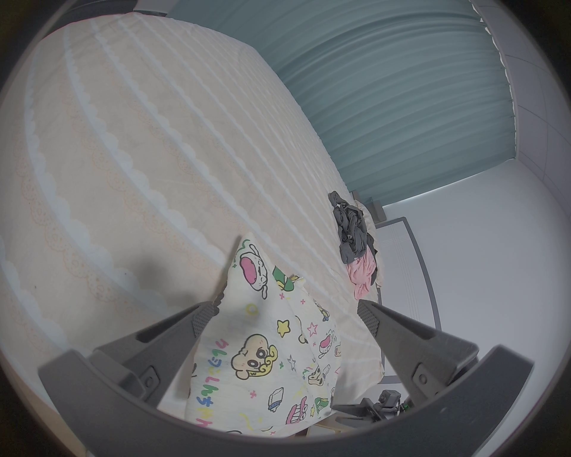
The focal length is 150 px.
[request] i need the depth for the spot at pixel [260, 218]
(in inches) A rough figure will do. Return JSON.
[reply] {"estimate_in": 10}
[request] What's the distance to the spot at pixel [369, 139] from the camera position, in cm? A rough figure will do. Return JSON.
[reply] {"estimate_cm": 122}
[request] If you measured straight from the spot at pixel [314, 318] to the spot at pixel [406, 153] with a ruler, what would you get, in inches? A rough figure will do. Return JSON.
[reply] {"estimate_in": 69}
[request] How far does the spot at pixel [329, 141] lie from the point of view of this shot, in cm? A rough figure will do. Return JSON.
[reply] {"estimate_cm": 132}
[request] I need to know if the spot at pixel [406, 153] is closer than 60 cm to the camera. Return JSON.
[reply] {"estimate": false}
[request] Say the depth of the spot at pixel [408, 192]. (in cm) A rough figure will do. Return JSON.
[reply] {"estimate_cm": 151}
